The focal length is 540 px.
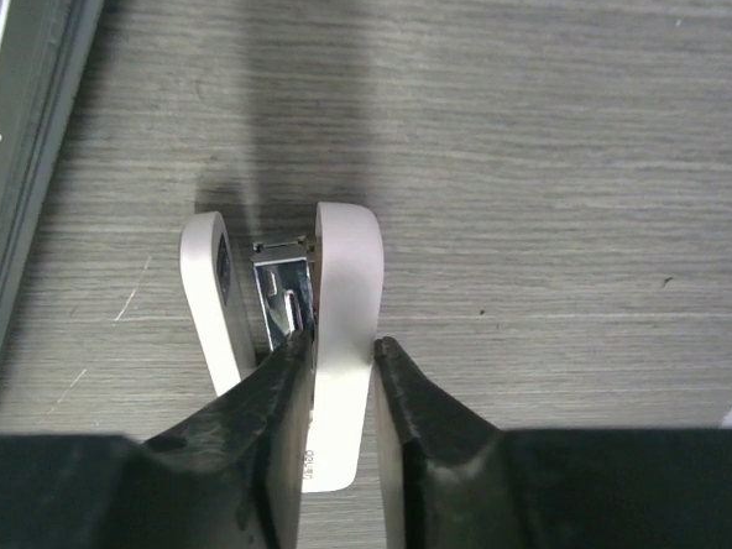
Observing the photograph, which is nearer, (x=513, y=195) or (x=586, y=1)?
(x=586, y=1)

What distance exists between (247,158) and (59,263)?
0.064 meters

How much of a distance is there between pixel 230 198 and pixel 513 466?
12.7 cm

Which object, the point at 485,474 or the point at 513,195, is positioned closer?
the point at 485,474

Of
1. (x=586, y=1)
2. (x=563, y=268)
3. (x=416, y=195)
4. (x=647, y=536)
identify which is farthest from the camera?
(x=563, y=268)

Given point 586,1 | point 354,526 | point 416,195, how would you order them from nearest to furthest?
point 586,1
point 416,195
point 354,526

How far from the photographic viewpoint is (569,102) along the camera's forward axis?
5.66 inches

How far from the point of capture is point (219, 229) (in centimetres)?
13.8

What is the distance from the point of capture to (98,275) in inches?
6.10

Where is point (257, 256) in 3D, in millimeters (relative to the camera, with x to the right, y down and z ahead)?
(-31, -5, 151)

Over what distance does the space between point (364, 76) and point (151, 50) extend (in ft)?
0.165

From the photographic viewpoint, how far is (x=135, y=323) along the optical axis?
16.7 cm

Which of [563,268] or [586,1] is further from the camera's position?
[563,268]

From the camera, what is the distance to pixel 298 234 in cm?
15.5

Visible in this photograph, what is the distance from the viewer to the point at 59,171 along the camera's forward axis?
0.136 meters

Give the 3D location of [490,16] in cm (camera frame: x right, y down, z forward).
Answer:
(3.0, -6.2, 12.9)

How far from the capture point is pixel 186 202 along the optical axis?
0.477 ft

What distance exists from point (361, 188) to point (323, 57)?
0.120 ft

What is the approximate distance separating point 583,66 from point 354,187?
67 mm

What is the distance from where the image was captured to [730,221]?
0.174 meters

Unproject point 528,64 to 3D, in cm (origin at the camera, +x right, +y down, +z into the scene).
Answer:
(4.1, -5.3, 13.7)

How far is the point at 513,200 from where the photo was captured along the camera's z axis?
6.27 inches

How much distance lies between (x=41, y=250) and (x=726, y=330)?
23.6 cm
